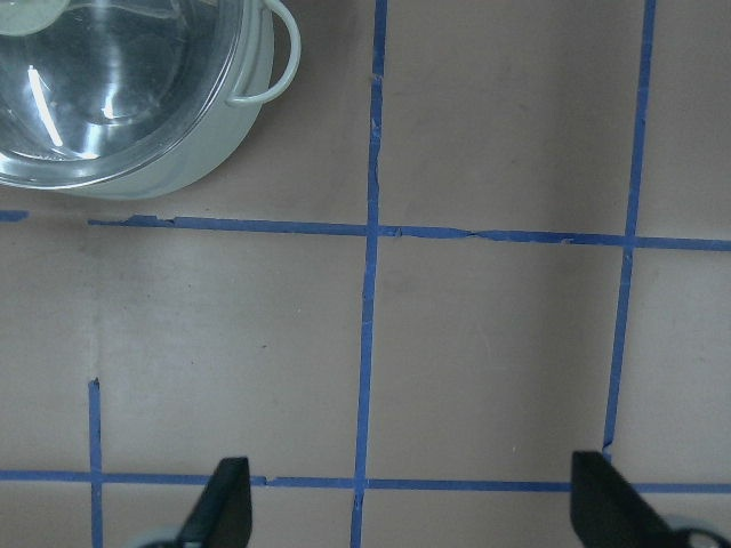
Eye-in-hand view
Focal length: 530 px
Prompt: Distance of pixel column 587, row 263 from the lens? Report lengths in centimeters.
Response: The z-distance from the camera to pixel column 587, row 263 is 48.3 cm.

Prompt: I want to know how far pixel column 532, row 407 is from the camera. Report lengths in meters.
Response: The camera is separated from pixel column 532, row 407 by 0.497 m.

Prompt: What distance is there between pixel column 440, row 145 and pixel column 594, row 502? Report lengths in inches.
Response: The direct distance between pixel column 440, row 145 and pixel column 594, row 502 works out to 14.8 in.

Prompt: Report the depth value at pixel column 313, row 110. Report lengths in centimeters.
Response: The distance between the lens and pixel column 313, row 110 is 45.7 cm.

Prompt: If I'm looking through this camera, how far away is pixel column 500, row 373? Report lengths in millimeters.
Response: From the viewpoint of this photo, pixel column 500, row 373 is 492 mm away.

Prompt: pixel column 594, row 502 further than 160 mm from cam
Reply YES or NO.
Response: NO.

